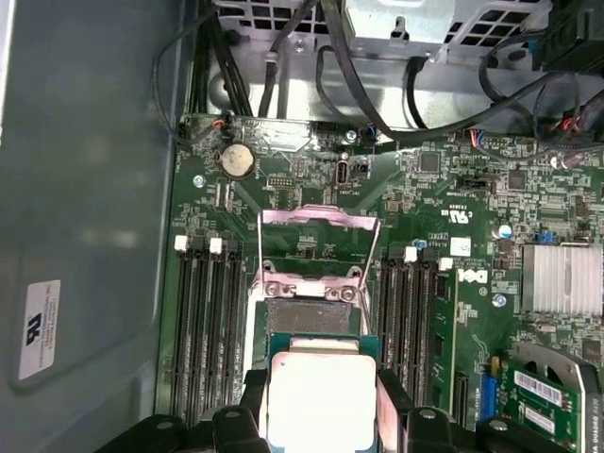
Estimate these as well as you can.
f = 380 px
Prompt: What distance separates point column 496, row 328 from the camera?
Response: The range from the camera to point column 496, row 328 is 23.5 centimeters.

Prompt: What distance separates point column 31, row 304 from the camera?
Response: The range from the camera to point column 31, row 304 is 11.7 centimeters.

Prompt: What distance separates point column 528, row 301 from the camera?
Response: The range from the camera to point column 528, row 301 is 22.9 centimeters.

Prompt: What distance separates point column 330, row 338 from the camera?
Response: The range from the camera to point column 330, row 338 is 15.7 centimeters.

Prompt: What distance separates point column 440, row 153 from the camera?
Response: The range from the camera to point column 440, row 153 is 24.2 centimeters.

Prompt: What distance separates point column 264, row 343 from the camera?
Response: The range from the camera to point column 264, row 343 is 23.0 centimeters.

